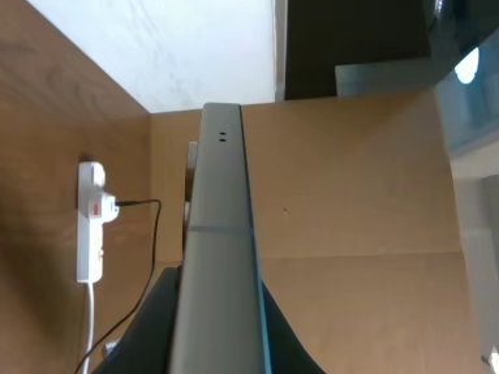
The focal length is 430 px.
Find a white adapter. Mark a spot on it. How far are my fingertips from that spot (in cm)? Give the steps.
Where the fingertips would meet: at (207, 289), depth ≈ 9.5 cm
White adapter: at (97, 202), depth ≈ 71.3 cm
Ahead = object depth - fingertip depth = 71.3 - 9.5 = 61.8 cm
Right of the fingertips ≈ -19.2 cm
Down from the fingertips ≈ 7.2 cm
Distance = √(ahead² + right² + down²) = √(61.8² + (-19.2)² + 7.2²) = 65.1 cm
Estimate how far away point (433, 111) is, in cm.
103.6
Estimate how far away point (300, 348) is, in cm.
6.2
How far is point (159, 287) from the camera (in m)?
0.082
